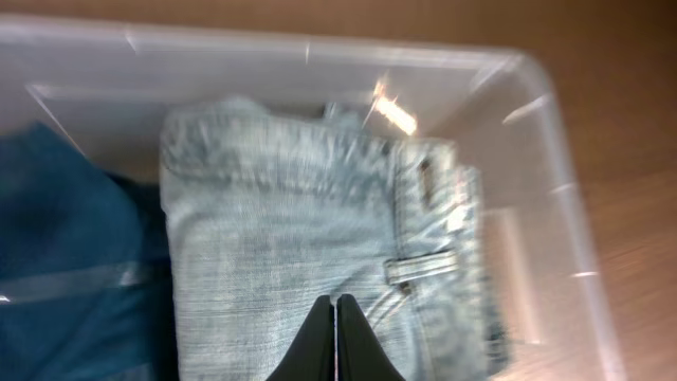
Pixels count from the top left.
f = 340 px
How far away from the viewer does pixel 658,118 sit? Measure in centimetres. Approx. 44.1 cm
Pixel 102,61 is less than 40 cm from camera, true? Yes
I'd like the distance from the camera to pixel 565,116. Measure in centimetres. Approx. 39.8 cm
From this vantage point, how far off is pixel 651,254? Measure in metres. Approx. 0.385 m
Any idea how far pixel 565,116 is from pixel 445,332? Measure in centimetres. Approx. 33.2 cm
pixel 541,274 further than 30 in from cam No
